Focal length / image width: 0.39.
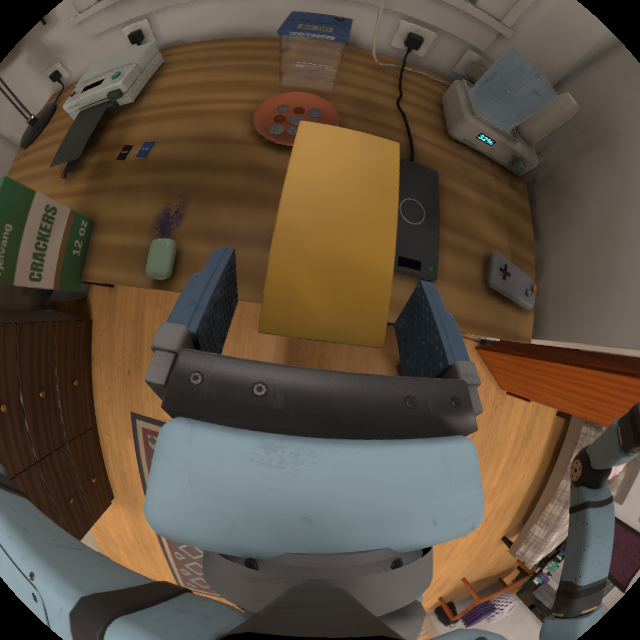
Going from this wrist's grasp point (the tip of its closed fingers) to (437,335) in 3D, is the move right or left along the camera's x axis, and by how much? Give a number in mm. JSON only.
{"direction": "right", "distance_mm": 49}

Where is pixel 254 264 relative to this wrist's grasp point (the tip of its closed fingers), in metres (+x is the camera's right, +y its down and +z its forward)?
(-0.086, -0.054, 0.171)

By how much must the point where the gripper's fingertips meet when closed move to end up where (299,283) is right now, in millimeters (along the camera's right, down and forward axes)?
(-12, 0, -21)

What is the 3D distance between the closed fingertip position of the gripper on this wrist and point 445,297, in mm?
276

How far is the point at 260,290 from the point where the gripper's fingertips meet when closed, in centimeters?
19.0

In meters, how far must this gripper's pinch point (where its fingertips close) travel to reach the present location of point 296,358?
0.953

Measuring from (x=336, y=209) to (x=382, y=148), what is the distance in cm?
5.2

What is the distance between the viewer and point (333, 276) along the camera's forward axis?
111mm

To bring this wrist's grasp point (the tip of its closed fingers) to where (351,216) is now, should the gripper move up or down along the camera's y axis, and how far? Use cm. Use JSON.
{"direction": "up", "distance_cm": 3.4}

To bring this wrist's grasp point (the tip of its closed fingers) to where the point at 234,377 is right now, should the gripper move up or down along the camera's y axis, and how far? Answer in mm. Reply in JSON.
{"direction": "down", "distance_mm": 31}

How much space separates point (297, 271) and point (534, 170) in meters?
0.680

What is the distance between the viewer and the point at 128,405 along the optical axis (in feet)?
3.138

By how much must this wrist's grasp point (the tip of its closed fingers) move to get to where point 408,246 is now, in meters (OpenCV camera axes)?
(0.118, -0.084, 0.183)

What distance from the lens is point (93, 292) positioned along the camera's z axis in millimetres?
917

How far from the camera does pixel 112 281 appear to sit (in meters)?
0.273

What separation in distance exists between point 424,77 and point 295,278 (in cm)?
62.7

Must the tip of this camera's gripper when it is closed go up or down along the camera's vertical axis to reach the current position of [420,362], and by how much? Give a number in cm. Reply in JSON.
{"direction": "down", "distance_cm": 3.6}

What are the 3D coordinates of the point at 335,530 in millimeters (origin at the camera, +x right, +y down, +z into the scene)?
(3, 47, 41)

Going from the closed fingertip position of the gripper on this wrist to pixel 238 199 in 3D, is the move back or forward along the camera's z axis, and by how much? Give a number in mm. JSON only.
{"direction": "forward", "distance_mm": 165}

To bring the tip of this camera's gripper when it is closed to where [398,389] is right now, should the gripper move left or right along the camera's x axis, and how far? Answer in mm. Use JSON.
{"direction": "right", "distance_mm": 21}
